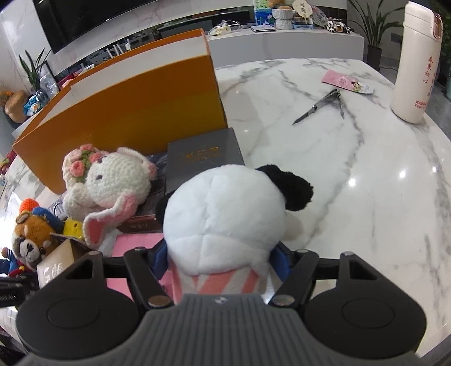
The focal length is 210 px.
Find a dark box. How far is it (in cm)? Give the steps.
Pixel: (196, 154)
Opposite edges: (166, 168), (237, 142)
Apparent size = sqrt((237 - 166)^2 + (168 - 142)^2) = 76 px
Actual size: about 7.2 cm
Distance = focal length * actual size / apparent size = 210 * 7.2 / 76 = 19.9 cm
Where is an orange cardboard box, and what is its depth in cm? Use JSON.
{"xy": [154, 95], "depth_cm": 18.0}
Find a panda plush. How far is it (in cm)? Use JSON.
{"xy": [223, 221], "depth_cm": 10.0}
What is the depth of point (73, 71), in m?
1.323
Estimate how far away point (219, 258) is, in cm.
9.5
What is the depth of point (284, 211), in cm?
11.6
